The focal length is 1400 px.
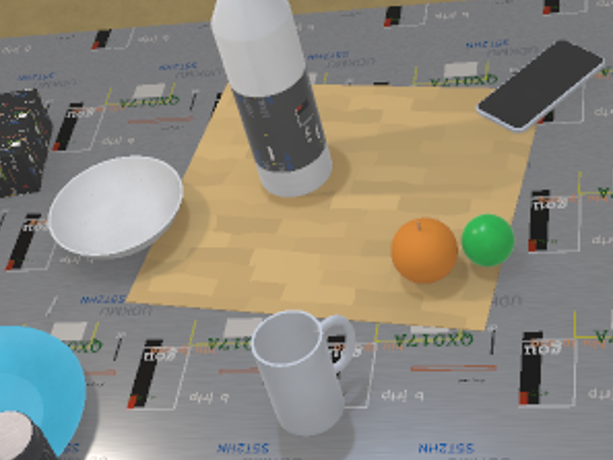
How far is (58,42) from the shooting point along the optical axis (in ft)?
6.481

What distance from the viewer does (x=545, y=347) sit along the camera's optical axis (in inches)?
55.60

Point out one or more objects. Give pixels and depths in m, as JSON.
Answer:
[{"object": "phone", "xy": [539, 85], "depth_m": 1.681}, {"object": "bowl", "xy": [116, 207], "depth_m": 1.695}, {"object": "mug", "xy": [308, 380], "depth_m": 1.340}]

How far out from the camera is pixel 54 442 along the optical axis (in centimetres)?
144.1

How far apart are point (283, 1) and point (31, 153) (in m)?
0.425

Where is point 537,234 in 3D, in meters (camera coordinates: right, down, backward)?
(0.252, 0.005, -1.524)

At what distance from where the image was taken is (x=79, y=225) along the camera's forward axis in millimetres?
1675

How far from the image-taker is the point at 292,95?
61.05 inches

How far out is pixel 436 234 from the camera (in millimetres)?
1468

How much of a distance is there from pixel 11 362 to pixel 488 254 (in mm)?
538

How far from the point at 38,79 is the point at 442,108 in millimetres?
581

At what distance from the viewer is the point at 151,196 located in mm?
1689

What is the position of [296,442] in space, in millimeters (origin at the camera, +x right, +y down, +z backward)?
(-10, 214, -1394)

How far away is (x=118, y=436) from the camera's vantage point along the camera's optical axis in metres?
1.449
